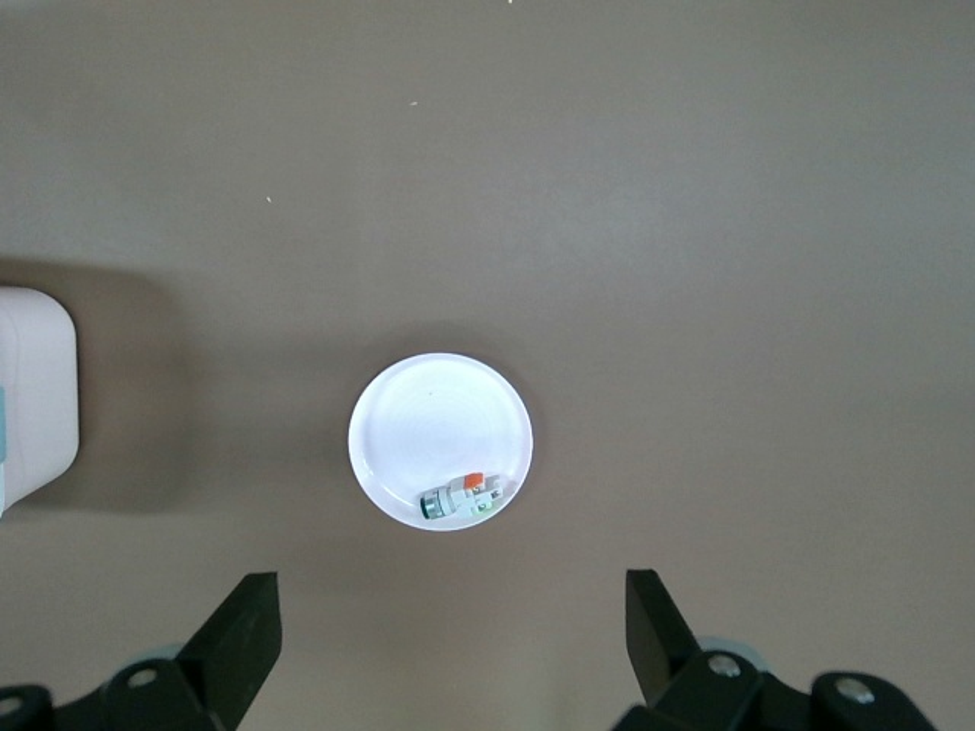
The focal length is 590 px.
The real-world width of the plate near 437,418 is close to 18.4 cm.
